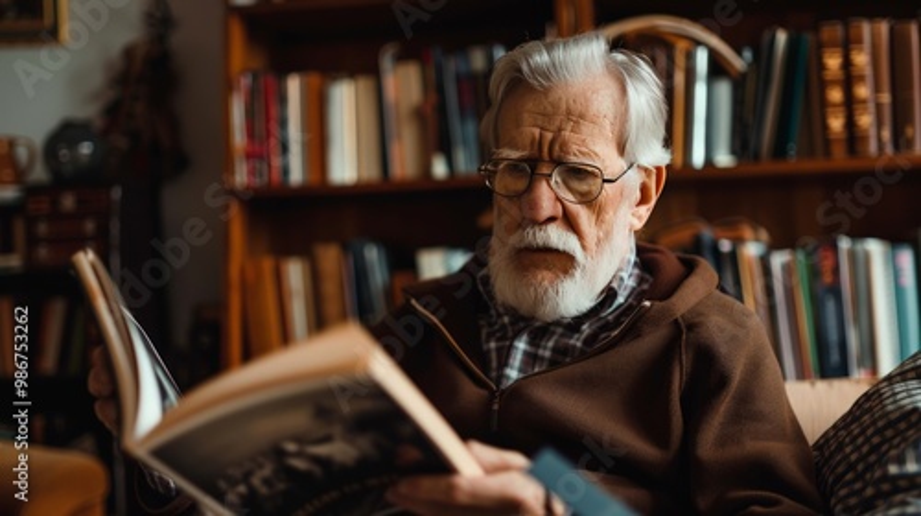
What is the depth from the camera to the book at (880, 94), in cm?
221.5
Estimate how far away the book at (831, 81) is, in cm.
223.2
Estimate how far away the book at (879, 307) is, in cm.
221.7
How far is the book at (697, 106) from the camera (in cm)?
227.1
